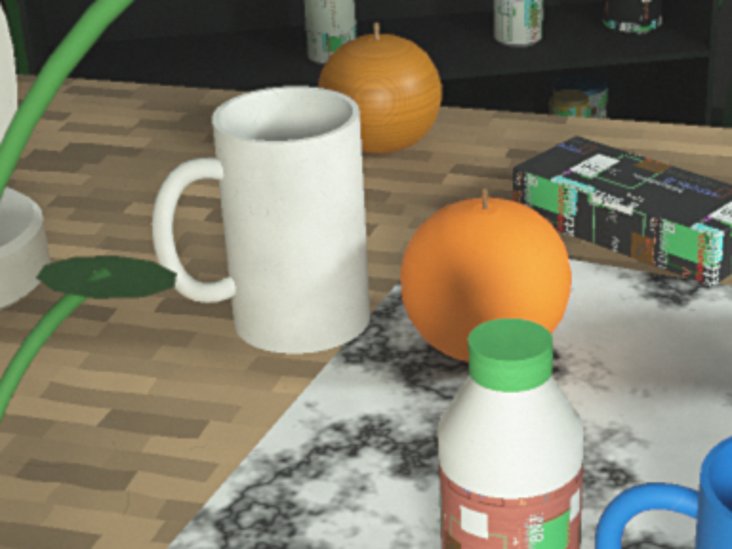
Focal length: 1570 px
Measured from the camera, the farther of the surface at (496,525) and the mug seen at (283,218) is the mug seen at (283,218).
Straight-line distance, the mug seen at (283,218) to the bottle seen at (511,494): 25 cm.
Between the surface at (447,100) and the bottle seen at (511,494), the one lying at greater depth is the surface at (447,100).
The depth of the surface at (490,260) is 73 cm.
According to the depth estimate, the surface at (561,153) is 92 cm from the camera.
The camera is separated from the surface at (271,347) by 79 cm.
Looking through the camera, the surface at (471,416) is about 55 cm away.
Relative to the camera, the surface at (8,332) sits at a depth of 83 cm.
